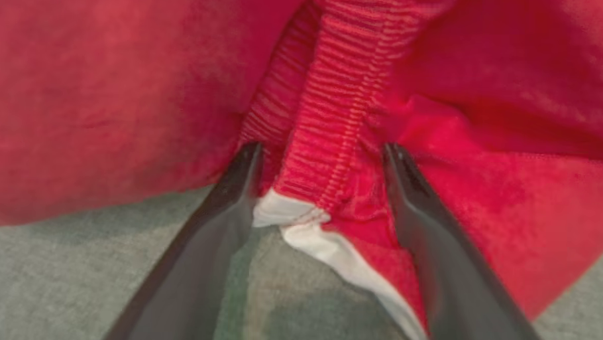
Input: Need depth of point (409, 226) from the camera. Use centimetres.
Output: ~8.4cm
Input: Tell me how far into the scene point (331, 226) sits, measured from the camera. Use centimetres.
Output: ~9.9cm
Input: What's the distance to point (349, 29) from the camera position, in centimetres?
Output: ~7.9cm
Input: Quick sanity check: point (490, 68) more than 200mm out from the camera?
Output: nope
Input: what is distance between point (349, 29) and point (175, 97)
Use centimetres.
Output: ~4.8cm
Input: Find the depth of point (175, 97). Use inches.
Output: ~3.2in
